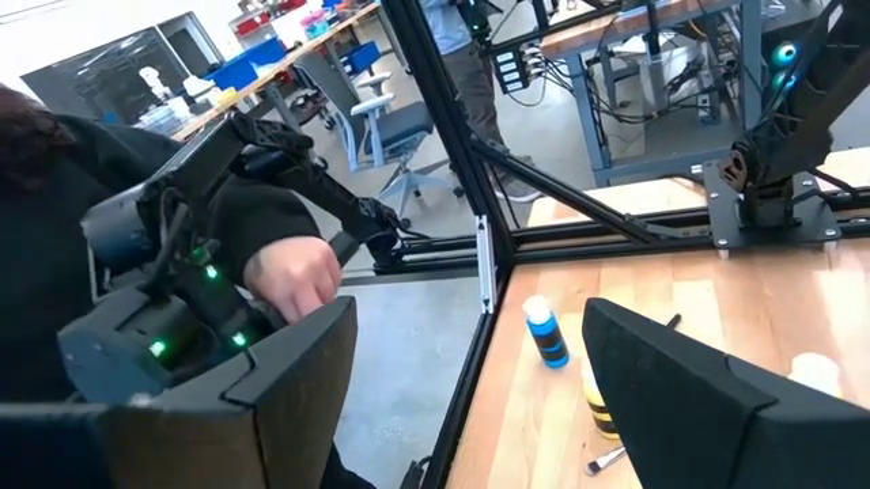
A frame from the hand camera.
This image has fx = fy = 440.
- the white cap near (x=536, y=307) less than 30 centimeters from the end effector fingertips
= No.
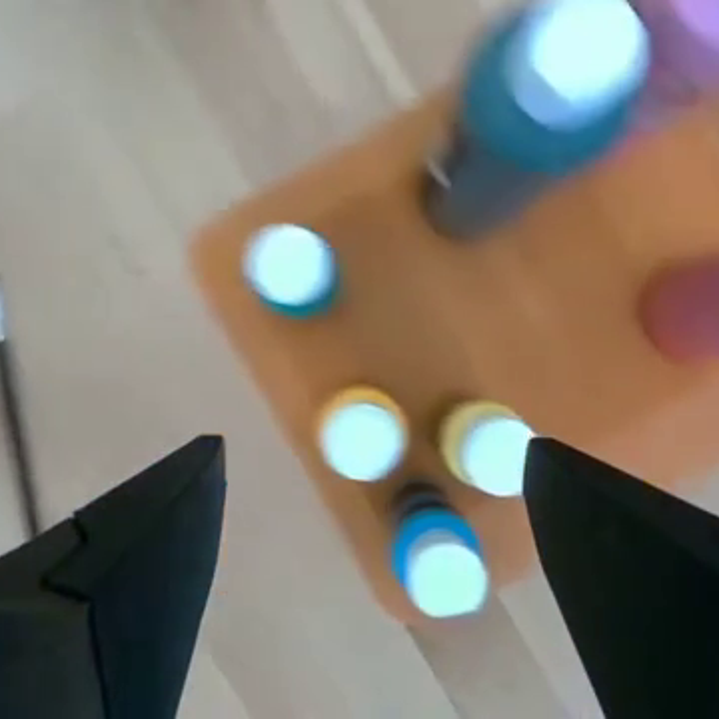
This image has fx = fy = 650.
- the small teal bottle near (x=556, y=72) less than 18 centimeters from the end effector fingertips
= Yes.
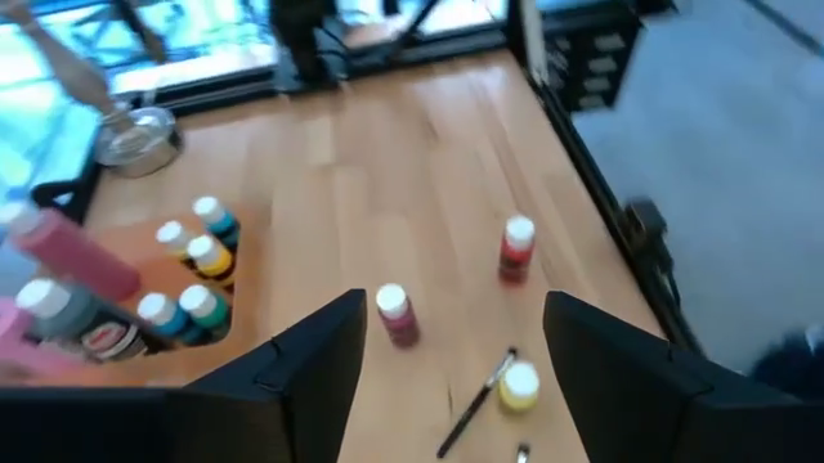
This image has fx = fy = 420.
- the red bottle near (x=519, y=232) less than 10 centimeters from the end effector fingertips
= No.
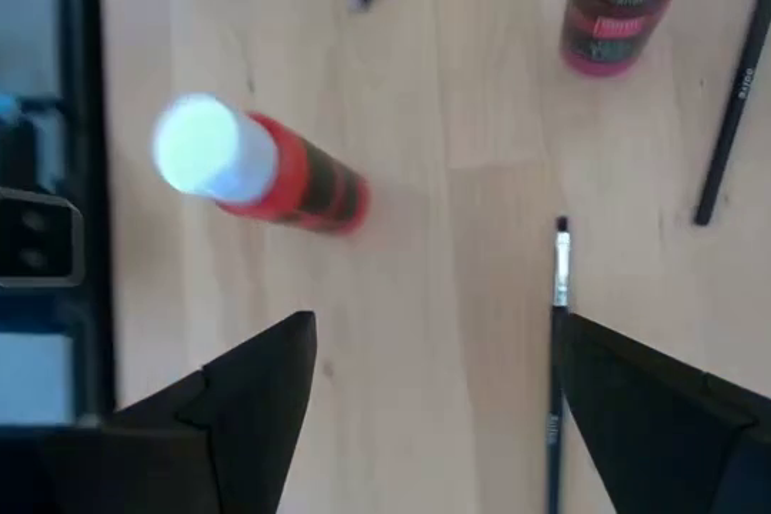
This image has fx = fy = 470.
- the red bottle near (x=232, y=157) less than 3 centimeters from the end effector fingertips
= No.
